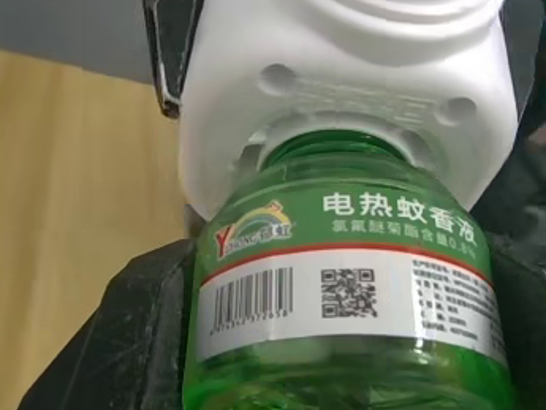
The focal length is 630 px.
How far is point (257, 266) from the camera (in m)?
0.072
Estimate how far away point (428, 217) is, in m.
0.076
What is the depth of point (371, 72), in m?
0.084
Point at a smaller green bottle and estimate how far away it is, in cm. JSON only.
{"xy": [345, 339], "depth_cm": 6.5}
